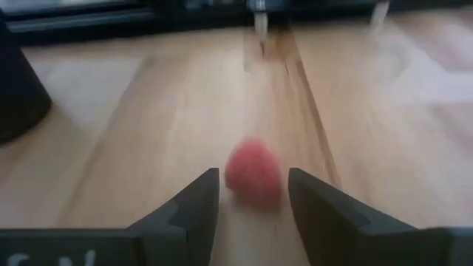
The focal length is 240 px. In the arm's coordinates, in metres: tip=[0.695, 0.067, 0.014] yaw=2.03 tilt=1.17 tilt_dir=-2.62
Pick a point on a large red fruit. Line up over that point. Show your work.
Large red fruit: pixel (252, 169)
Going straight down, the gripper lands at: (258, 181)
Offset right in the image ≈ -0.003 m
Offset up in the image ≈ 0.006 m
Image right, in the arm's axes = (cos(yaw), sin(yaw)) = (cos(2.03), sin(2.03)) = (-0.443, 0.896)
Image up, in the arm's axes = (-sin(yaw), cos(yaw)) = (-0.896, -0.443)
Move = offset right × image right + offset up × image up = -0.003 × (-0.443, 0.896) + 0.006 × (-0.896, -0.443) = (-0.004, -0.005) m
Goal = tip + move = (0.695, 0.067) + (-0.004, -0.005) = (0.691, 0.062) m
Distance to move = √((-0.004)² + (-0.005)²) = 0.006 m
Lined up to begin with (within 0.02 m)? 0.006 < 0.02, so yes
